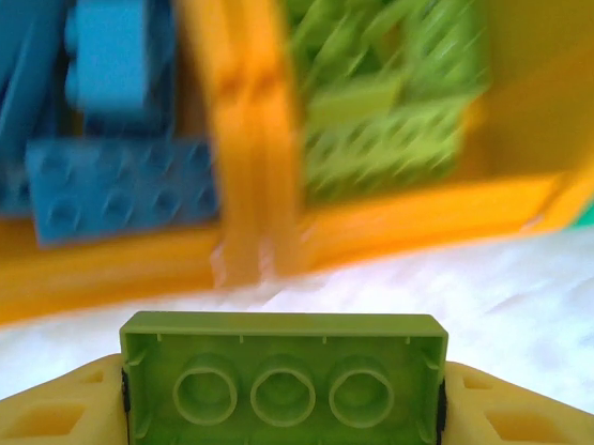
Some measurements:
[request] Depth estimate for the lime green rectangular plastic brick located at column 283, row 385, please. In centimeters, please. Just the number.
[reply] 8.4
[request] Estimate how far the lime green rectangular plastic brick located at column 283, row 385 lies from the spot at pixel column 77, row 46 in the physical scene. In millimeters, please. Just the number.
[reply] 112
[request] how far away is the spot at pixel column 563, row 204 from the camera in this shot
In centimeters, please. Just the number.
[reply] 15.6
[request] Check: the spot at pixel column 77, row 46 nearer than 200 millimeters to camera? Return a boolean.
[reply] true
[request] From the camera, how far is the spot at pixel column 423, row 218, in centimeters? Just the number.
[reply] 14.8
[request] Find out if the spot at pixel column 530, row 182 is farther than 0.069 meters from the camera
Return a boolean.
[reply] true
